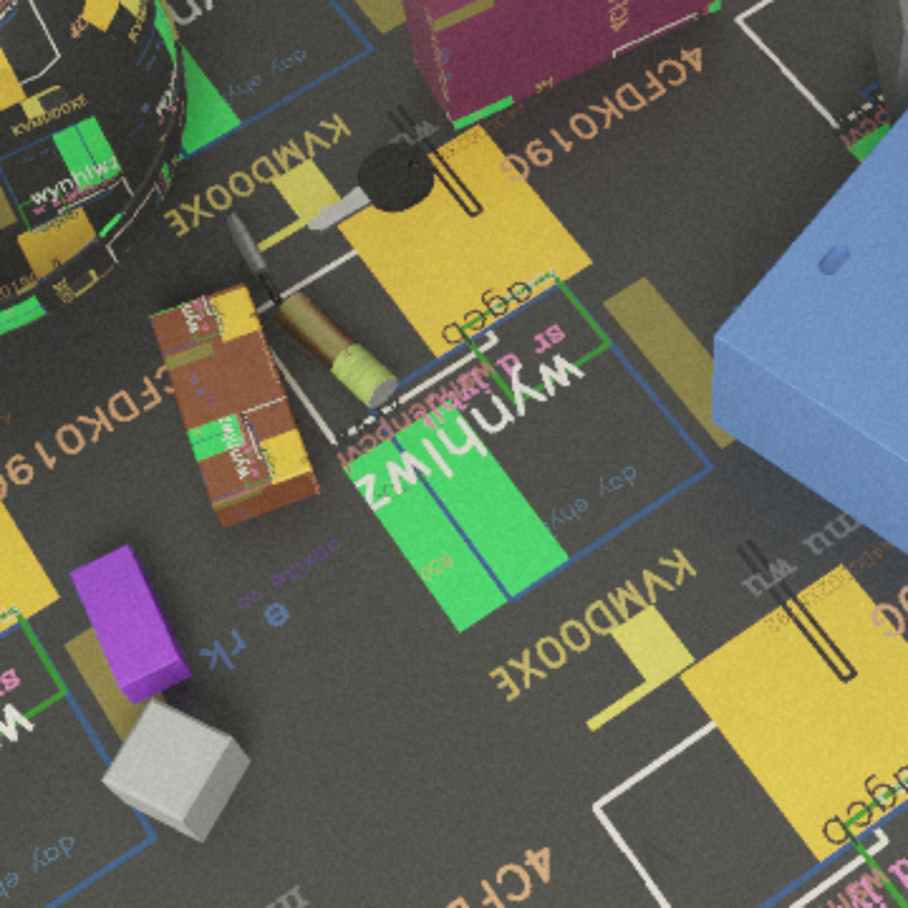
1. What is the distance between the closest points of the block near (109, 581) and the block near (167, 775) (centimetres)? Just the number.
1.2
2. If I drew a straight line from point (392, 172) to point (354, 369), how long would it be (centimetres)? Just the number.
8.9
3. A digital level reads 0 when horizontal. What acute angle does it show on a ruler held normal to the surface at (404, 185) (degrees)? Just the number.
89
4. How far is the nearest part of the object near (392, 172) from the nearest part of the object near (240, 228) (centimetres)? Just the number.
2.0
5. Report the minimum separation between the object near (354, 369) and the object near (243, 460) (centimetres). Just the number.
0.6
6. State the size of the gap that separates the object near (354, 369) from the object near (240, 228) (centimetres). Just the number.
0.6
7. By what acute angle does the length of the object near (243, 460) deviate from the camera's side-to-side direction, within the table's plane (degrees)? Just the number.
70
